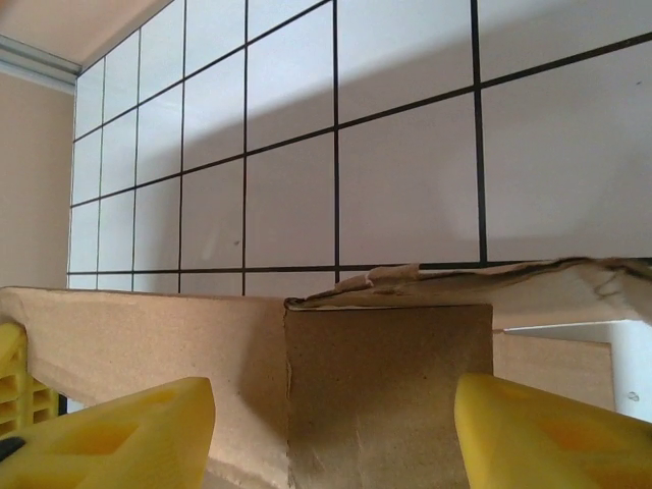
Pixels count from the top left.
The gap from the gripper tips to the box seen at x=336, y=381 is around 0.3 inches.
